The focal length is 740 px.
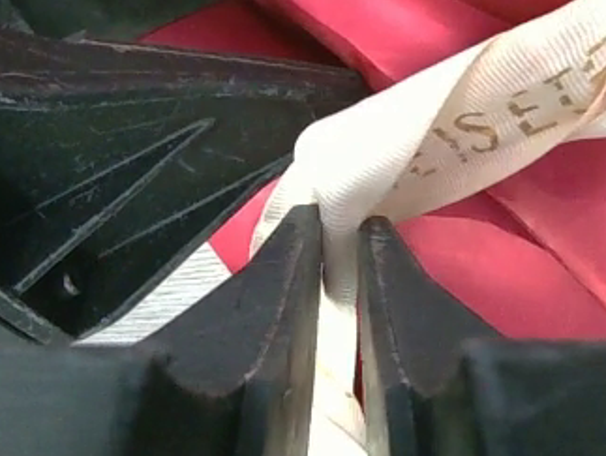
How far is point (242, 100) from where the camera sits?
143 millimetres

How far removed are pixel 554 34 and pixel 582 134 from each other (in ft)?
0.095

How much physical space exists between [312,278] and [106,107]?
47mm

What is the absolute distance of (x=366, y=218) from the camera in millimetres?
139

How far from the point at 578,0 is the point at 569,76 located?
0.52 inches

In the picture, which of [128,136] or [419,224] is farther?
[419,224]

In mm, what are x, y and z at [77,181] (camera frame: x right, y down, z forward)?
(-42, -9, 142)

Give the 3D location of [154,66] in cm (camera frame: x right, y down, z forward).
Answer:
(-2.6, -2.8, 12.8)

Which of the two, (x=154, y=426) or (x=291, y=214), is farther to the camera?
(x=291, y=214)

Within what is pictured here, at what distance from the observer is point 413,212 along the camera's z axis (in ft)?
0.492

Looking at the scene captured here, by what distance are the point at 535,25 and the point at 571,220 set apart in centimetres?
5.4

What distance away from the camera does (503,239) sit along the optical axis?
0.551 feet

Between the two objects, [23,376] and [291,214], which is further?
[291,214]

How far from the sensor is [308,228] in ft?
0.434

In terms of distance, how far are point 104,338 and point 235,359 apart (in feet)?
0.752

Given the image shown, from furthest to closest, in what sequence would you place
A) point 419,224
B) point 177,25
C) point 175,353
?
point 177,25 > point 419,224 > point 175,353

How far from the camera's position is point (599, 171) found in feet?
0.483

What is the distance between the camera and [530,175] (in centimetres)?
15.4

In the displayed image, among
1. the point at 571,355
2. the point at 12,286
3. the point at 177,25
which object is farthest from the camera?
the point at 177,25

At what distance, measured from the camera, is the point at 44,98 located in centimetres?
11.3

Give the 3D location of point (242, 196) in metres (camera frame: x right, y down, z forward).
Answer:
(-0.013, -0.007, 0.158)

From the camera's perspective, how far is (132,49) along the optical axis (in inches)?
5.05
